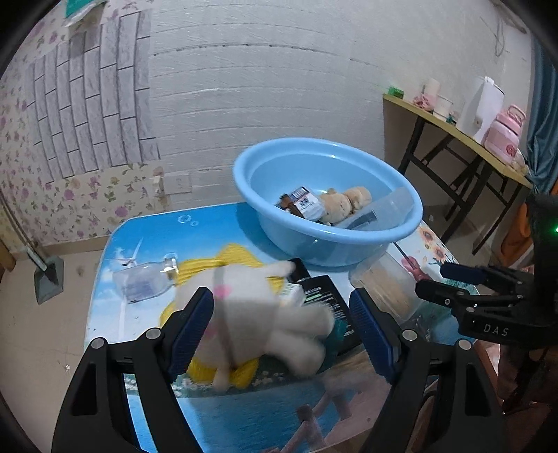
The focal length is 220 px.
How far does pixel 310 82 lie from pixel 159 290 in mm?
755

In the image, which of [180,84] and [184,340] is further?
[180,84]

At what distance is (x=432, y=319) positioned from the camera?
0.215 metres

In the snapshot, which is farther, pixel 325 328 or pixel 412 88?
pixel 412 88

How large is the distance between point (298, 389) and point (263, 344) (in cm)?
7.9

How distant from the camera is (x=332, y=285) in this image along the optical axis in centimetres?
22.2

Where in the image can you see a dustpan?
(49, 279)

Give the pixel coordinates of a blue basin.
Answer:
(328, 240)

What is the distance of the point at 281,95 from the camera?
0.628 m

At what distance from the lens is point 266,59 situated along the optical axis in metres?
0.520

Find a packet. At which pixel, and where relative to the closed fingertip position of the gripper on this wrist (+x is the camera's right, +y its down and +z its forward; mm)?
(303, 204), offset (31, -72, 144)

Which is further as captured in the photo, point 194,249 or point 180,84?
point 180,84

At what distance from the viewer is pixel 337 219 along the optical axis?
298 mm

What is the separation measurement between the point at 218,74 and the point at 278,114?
261mm

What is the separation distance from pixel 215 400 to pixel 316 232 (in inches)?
7.06

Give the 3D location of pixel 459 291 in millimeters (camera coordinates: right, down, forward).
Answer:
(140, 45, 119)

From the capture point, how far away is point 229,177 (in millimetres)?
817

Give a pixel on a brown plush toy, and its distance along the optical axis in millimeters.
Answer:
(344, 206), 300 millimeters

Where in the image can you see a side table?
(453,129)

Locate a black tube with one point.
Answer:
[324,300]

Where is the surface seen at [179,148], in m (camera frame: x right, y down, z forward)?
(-0.364, -0.305, 0.671)

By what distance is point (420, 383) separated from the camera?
4.3cm

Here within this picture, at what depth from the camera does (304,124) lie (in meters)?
0.731
